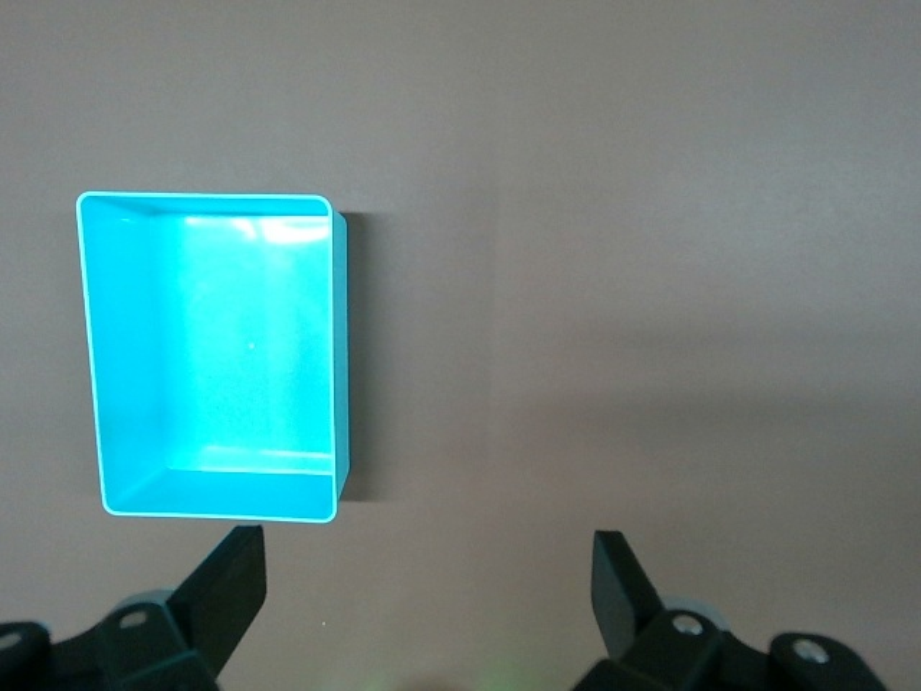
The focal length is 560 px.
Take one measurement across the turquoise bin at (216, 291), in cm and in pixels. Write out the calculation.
Physical size ≈ 24.1 cm
Edges: (90, 358), (346, 355)
Apparent size = √((346 − 90)² + (358 − 355)²) = 256 px
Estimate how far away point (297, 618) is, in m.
0.684
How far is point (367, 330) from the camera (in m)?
0.626
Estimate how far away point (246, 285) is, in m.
0.622
